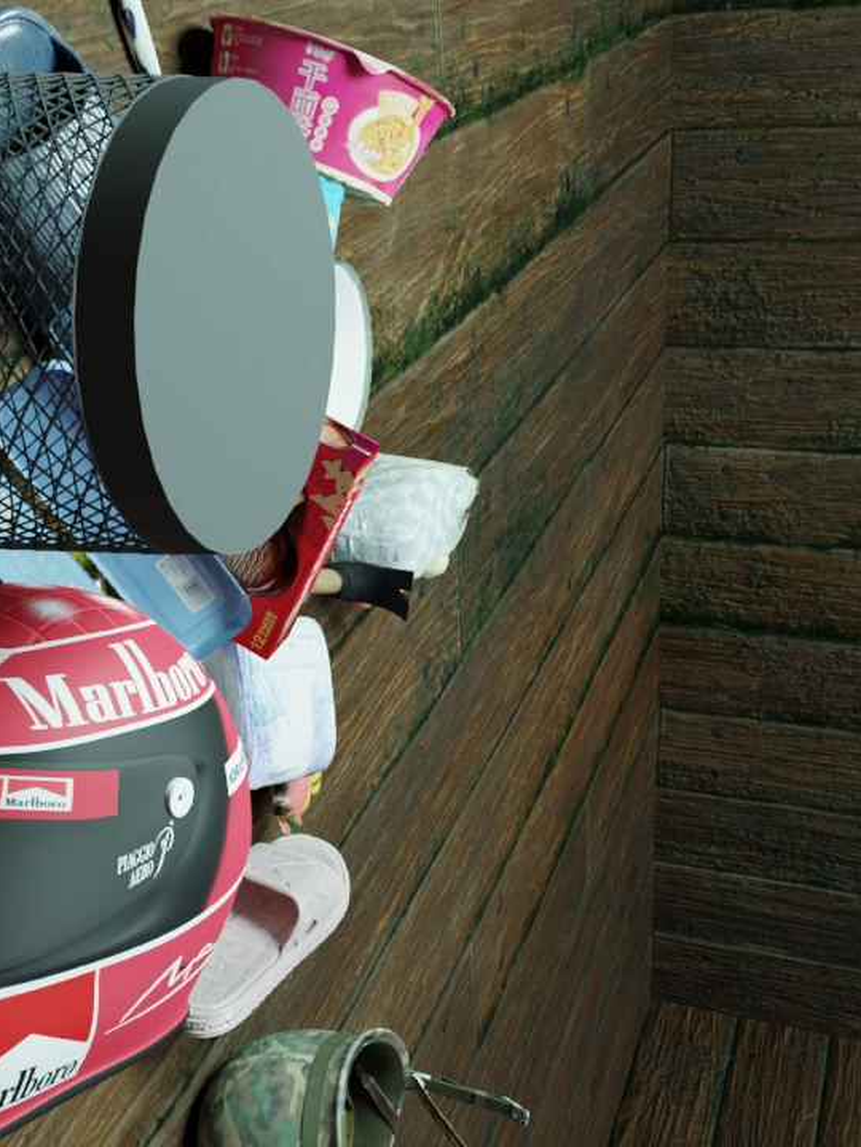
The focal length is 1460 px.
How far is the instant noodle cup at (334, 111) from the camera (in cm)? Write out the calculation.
Edge pixels: (210, 18), (419, 158)
Actual size across the line of sight ≈ 17.3 cm
Size in the image = √((419 - 210)² + (158 - 18)²) = 252 px
Depth = focal length × actual size / size in the image = 1460 × 17.3 / 252 = 100.2 cm
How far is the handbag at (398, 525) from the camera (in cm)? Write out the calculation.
Edge pixels: (435, 461), (370, 604)
Actual size across the line of sight ≈ 13.9 cm
Size in the image = √((435 - 370)² + (604 - 461)²) = 157 px
Depth = focal length × actual size / size in the image = 1460 × 13.9 / 157 = 129.3 cm
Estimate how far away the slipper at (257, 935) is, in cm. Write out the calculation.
Edge pixels: (297, 833), (212, 1038)
Actual size across the line of sight ≈ 16.9 cm
Size in the image = √((297 - 212)² + (1038 - 833)²) = 222 px
Depth = focal length × actual size / size in the image = 1460 × 16.9 / 222 = 111.1 cm
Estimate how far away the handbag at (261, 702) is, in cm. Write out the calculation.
Edge pixels: (233, 643), (284, 783)
Actual size across the line of sight ≈ 11.2 cm
Size in the image = √((284 - 233)² + (783 - 643)²) = 149 px
Depth = focal length × actual size / size in the image = 1460 × 11.2 / 149 = 109.7 cm
